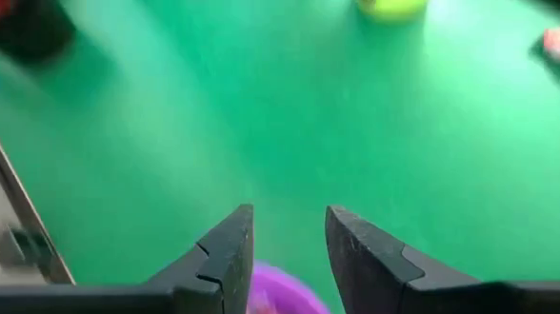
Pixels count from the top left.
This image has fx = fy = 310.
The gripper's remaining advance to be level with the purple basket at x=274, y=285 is 0.081 meters.
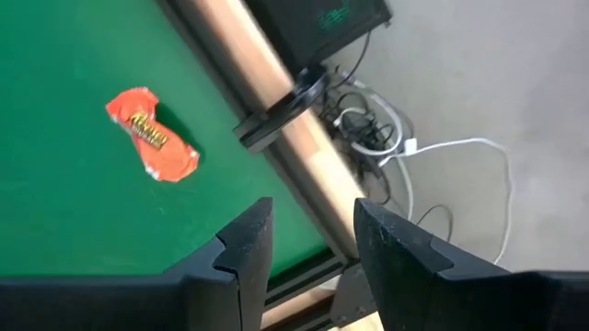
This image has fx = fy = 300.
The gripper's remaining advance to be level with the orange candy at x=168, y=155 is 0.118 meters.
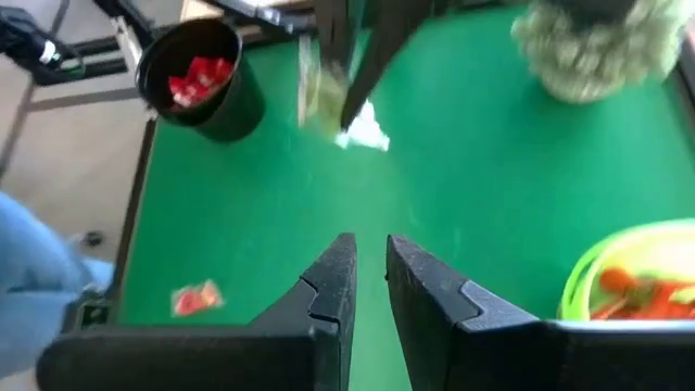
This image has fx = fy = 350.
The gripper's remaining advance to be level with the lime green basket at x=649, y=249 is 0.160 meters.
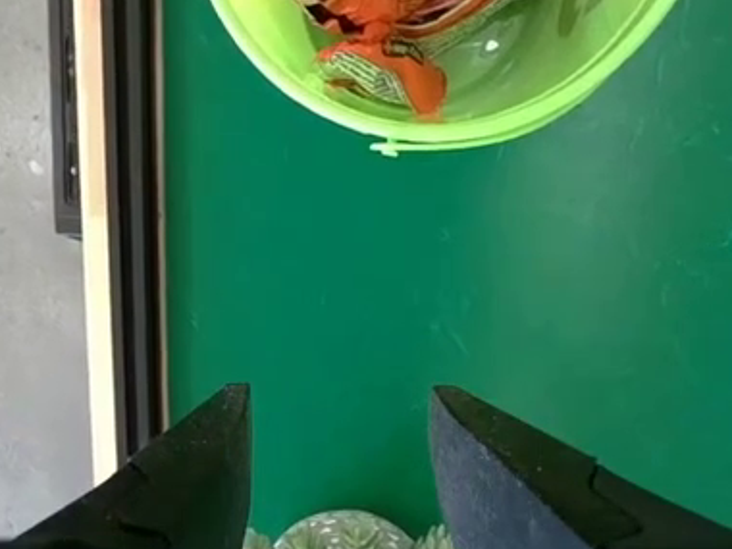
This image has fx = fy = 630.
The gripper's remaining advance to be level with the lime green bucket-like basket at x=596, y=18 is 0.137 meters.
